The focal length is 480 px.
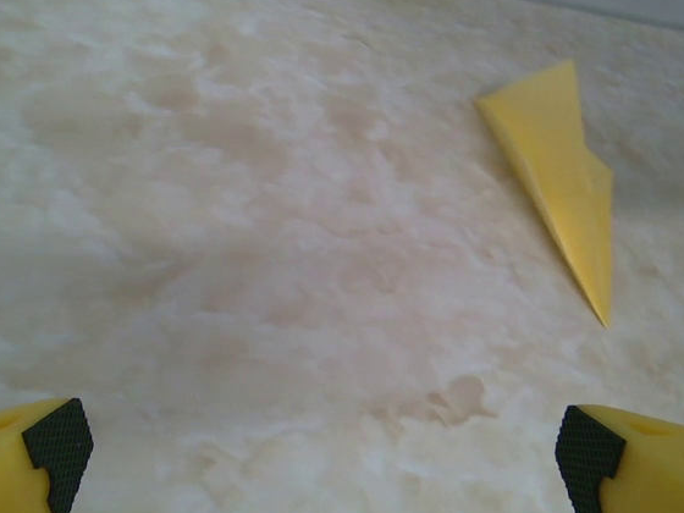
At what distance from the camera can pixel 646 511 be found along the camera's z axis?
7.3 centimetres

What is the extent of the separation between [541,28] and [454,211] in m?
0.31

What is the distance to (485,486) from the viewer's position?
26.5 centimetres

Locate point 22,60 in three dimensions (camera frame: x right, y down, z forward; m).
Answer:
(-0.211, -0.129, 0.302)

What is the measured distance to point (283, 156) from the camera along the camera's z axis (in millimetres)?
331

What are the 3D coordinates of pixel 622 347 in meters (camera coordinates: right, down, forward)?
(0.196, 0.064, 0.343)

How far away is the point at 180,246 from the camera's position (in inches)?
10.86

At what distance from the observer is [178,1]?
373mm

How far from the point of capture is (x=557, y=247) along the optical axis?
371 millimetres

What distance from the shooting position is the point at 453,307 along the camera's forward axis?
31.5 centimetres

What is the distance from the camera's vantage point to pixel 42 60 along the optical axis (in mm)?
307

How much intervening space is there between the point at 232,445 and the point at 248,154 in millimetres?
184

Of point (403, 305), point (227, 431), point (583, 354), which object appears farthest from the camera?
point (583, 354)

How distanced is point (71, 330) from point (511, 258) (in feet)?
0.94

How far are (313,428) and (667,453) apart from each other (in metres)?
0.20

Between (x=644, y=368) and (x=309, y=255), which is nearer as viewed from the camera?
(x=309, y=255)

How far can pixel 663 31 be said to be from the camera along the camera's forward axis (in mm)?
616

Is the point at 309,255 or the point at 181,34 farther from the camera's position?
the point at 181,34

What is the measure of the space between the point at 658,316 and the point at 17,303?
42.4cm

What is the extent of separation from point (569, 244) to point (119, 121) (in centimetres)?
32.3

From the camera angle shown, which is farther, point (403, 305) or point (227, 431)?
point (403, 305)

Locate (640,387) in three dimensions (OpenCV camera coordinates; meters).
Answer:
(0.201, 0.088, 0.331)

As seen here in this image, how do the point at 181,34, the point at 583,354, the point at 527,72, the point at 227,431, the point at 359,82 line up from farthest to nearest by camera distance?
the point at 527,72 > the point at 359,82 > the point at 181,34 > the point at 583,354 > the point at 227,431
